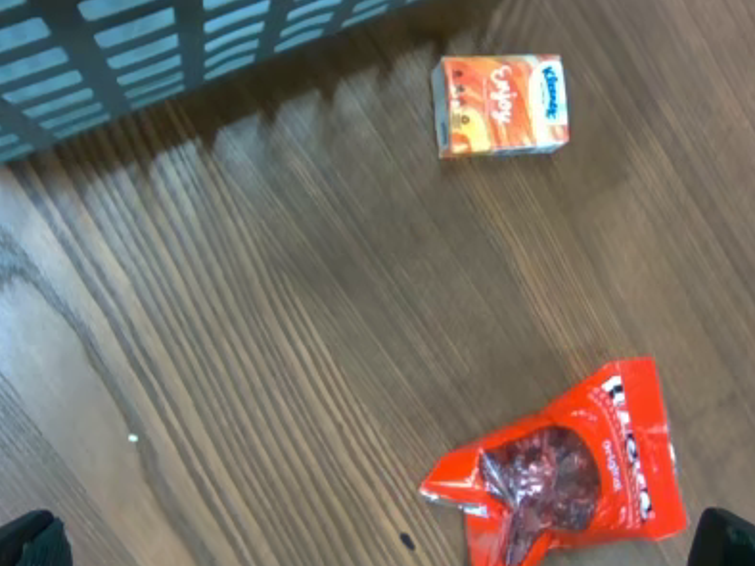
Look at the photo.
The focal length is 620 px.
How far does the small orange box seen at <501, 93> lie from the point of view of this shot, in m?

In this image, the depth of the small orange box seen at <501, 93> is roughly 0.346 m.

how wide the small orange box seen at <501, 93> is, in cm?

Side to side, the width of the small orange box seen at <501, 93> is about 5.3 cm.

